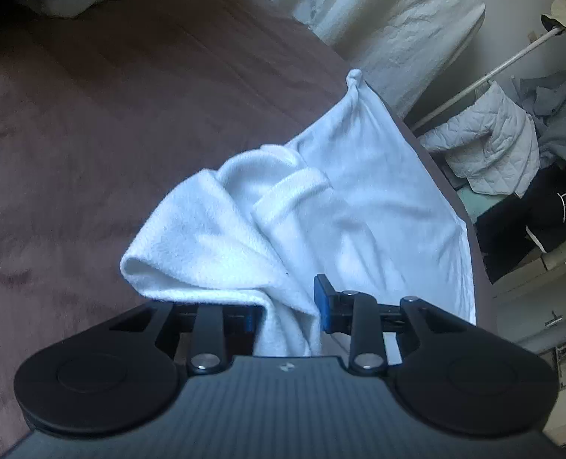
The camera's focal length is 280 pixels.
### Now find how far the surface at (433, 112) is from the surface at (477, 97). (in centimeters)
~21.5 centimeters

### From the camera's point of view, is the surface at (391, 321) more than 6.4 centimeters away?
Yes

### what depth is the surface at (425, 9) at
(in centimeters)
~60.3 centimeters

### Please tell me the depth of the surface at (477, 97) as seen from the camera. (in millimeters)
~813 millimeters

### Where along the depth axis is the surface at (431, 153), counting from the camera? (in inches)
~39.7 inches

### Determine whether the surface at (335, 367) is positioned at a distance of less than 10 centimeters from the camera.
Yes

